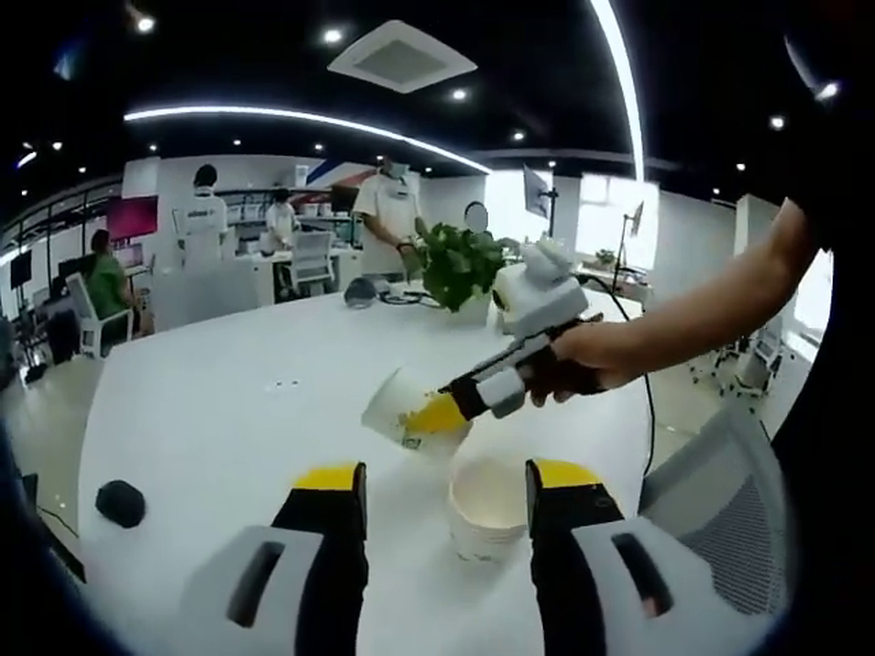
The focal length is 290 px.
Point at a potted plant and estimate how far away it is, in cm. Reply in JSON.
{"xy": [460, 260], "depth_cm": 78.0}
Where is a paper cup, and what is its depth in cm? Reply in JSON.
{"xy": [402, 395], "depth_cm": 23.9}
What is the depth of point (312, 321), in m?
0.841
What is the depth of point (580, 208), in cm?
491.6
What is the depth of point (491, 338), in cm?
82.9
